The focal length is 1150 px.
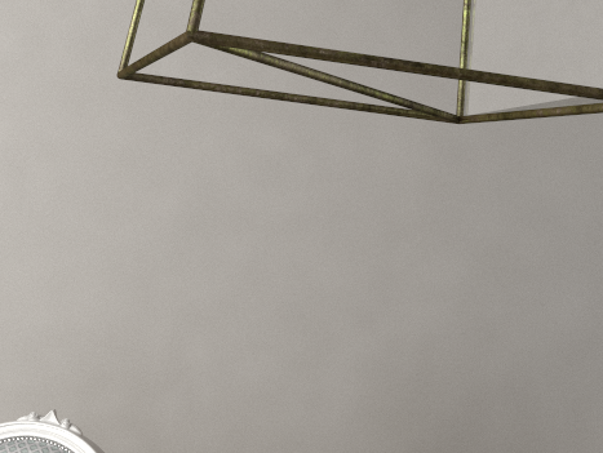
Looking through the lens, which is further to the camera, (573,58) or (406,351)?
(406,351)

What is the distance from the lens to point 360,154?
3.69 meters

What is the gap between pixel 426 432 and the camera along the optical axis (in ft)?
12.5

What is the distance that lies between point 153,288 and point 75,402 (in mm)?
427

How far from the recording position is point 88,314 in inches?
137

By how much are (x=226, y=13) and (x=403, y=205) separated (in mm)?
827

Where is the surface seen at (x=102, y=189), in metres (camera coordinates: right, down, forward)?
(-0.60, -0.11, 3.46)

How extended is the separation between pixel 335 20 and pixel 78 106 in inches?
33.2

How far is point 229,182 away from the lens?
357 centimetres

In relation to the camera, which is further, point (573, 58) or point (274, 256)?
point (274, 256)

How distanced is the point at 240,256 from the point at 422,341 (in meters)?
0.68

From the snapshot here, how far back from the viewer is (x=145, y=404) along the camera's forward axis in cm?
353

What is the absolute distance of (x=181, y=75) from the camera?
138 inches

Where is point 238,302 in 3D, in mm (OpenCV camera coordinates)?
(-199, 240, 3602)

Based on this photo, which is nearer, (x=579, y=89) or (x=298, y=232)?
(x=579, y=89)

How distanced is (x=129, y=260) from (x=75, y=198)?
0.25m

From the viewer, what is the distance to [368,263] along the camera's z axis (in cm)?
372

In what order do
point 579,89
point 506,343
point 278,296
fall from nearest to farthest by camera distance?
point 579,89 < point 278,296 < point 506,343

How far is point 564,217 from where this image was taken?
12.8 ft

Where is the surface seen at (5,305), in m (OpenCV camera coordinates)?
(-0.89, 0.24, 3.40)

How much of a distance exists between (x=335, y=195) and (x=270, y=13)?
0.60 meters

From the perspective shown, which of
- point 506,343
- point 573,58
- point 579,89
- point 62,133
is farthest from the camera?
point 506,343

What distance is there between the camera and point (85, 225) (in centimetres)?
345
